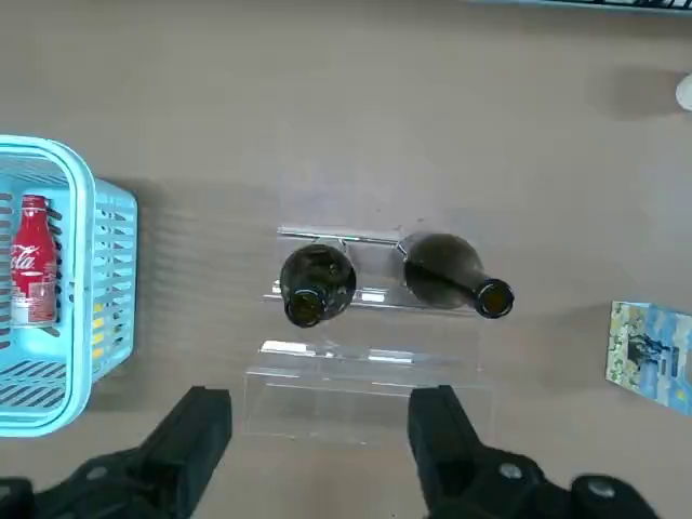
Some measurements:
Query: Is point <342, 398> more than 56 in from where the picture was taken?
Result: No
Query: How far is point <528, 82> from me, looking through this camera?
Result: Roughly 24 in
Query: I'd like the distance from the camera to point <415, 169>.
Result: Roughly 24 in
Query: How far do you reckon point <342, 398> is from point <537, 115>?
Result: Roughly 20 in
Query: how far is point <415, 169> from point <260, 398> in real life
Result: Roughly 16 in
